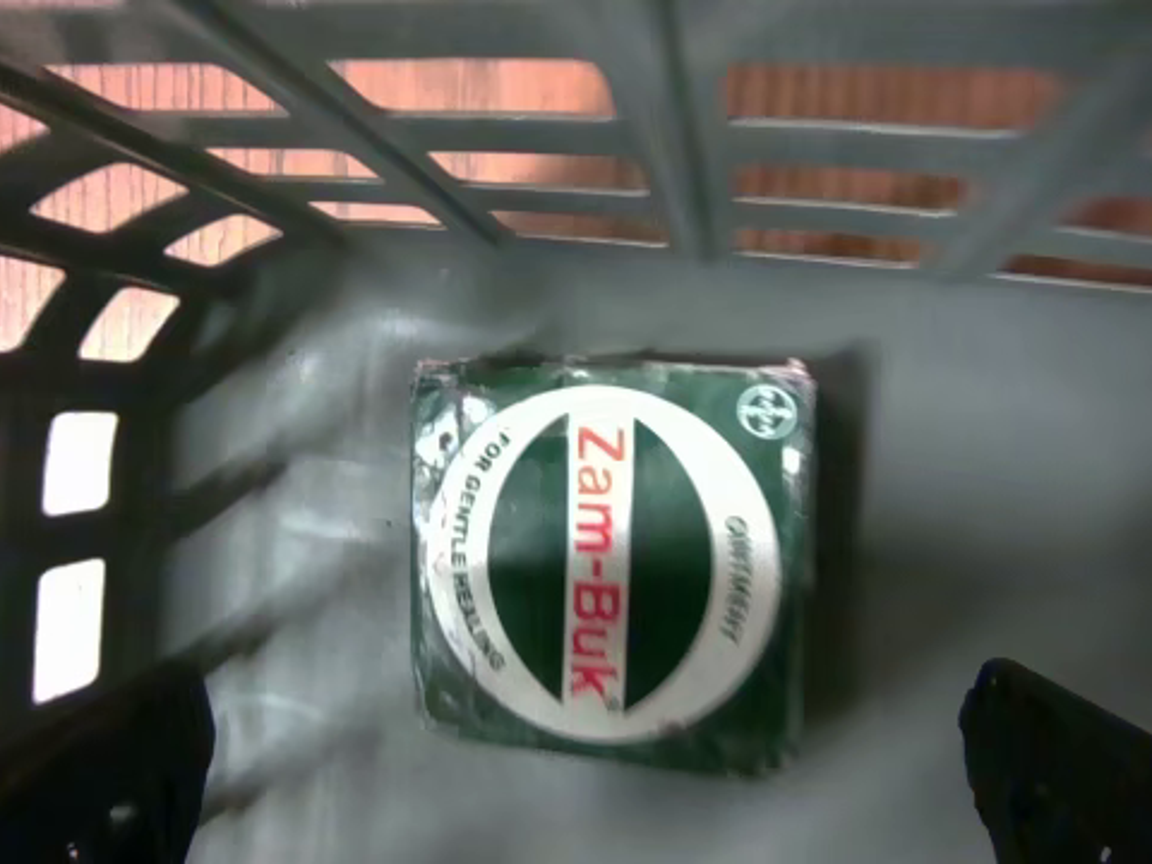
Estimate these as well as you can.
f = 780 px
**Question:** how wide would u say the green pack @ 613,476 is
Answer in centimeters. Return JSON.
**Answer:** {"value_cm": 6.5}

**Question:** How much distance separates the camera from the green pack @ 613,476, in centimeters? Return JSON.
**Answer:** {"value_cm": 12.7}

